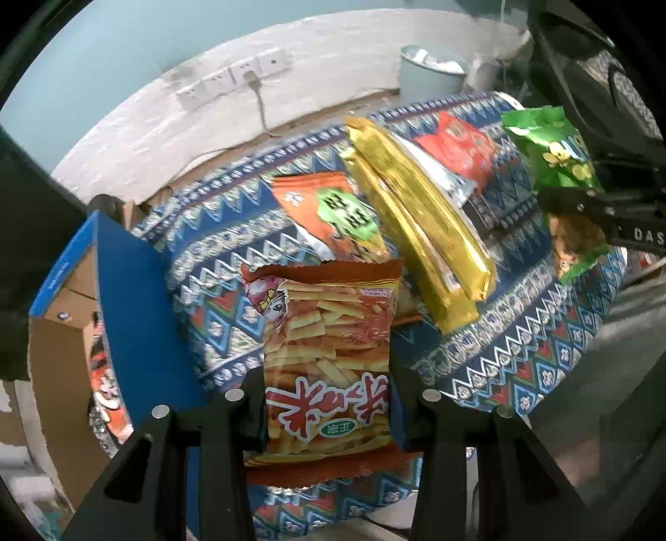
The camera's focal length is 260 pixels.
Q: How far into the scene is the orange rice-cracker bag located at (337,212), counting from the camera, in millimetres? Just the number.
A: 211
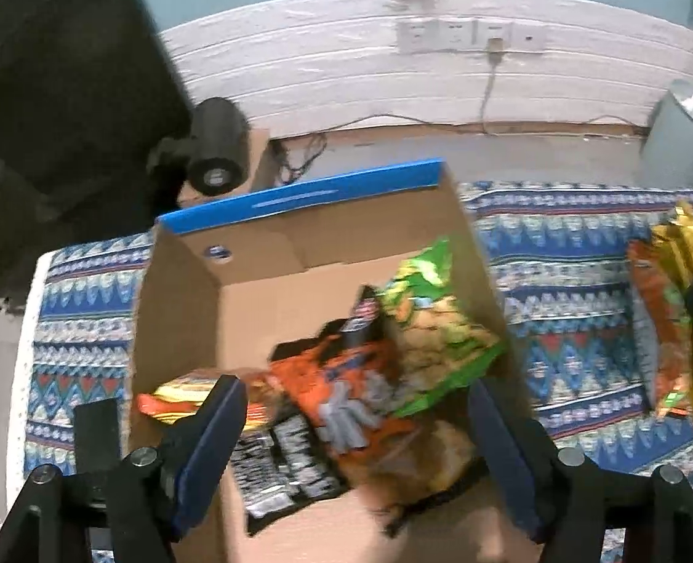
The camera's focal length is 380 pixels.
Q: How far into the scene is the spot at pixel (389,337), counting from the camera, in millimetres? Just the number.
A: 250
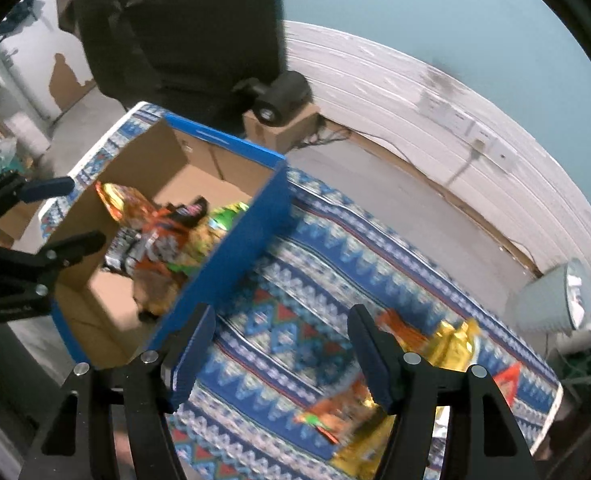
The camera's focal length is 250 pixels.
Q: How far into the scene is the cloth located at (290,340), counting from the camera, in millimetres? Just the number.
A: 269
